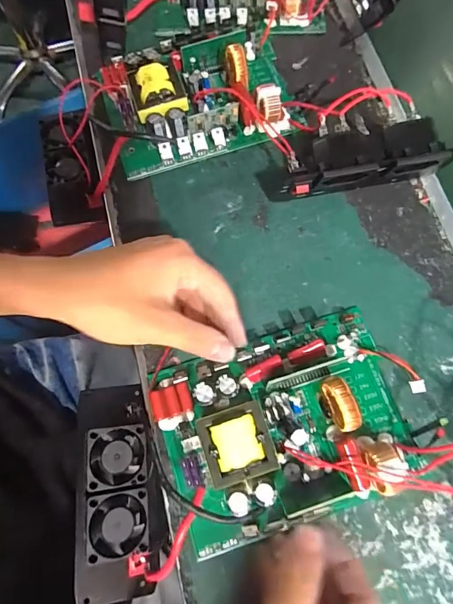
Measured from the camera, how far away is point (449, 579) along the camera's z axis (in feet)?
0.826

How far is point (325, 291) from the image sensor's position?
1.014ft

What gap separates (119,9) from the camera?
0.311 metres

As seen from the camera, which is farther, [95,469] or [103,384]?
[103,384]

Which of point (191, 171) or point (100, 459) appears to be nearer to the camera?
point (100, 459)

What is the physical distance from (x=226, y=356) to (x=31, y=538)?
26.8 centimetres

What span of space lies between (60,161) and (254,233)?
193 millimetres

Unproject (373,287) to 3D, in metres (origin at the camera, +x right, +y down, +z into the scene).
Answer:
(0.118, -0.012, 0.310)

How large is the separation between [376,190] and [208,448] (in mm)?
255

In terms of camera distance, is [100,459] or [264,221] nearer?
[100,459]

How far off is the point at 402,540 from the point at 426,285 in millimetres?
186

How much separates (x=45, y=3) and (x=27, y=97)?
299 mm

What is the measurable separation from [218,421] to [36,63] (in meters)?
1.365

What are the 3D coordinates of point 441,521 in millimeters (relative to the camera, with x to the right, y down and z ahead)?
(146, 149, 262)

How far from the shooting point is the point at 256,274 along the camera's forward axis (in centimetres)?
31.8

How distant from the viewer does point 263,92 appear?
325 mm

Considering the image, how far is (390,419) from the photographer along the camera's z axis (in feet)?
0.912

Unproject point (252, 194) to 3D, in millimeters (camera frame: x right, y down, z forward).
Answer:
(23, -94, 338)

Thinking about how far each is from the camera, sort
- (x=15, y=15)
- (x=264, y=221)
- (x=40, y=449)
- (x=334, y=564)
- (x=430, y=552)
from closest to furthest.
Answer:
(x=334, y=564)
(x=430, y=552)
(x=264, y=221)
(x=40, y=449)
(x=15, y=15)

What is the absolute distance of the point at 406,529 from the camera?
0.260m

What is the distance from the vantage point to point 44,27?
3.908 feet

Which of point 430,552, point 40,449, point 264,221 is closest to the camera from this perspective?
point 430,552

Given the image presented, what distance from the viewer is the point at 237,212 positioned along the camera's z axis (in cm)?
33.4
